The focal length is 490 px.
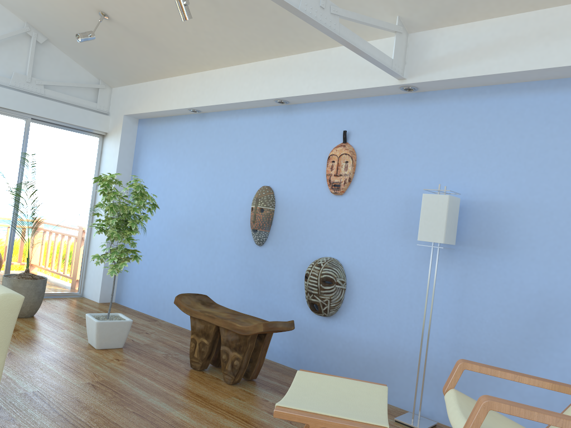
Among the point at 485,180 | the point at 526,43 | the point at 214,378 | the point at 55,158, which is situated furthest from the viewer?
the point at 55,158

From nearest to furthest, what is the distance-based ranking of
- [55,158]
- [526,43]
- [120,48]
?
[526,43] < [120,48] < [55,158]

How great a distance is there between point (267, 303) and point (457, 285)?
5.53 feet

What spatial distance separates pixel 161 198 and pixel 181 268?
0.86 m

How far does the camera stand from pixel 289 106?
4.33 m

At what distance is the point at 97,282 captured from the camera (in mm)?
5774

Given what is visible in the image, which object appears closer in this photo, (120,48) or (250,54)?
(250,54)

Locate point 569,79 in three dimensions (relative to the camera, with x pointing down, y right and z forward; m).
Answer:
(-0.79, 1.66, 2.89)

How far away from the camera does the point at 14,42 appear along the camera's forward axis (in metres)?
5.21

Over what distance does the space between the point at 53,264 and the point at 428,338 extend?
14.5 feet

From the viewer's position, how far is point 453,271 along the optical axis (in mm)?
3224

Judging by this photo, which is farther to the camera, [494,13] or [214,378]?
[214,378]

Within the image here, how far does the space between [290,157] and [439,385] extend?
214 centimetres

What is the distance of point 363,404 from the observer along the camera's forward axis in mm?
2185

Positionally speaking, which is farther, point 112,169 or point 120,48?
point 112,169

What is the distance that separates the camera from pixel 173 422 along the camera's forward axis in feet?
8.84

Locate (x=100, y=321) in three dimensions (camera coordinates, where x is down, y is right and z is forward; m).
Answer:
(0.84, -1.44, 3.83)

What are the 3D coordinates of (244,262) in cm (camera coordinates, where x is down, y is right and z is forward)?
(44, -37, 450)

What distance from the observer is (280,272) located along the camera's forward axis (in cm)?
420

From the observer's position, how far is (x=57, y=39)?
17.5ft

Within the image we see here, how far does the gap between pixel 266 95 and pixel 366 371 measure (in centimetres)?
238

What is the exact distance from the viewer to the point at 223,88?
4627mm

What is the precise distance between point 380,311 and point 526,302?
0.99 m
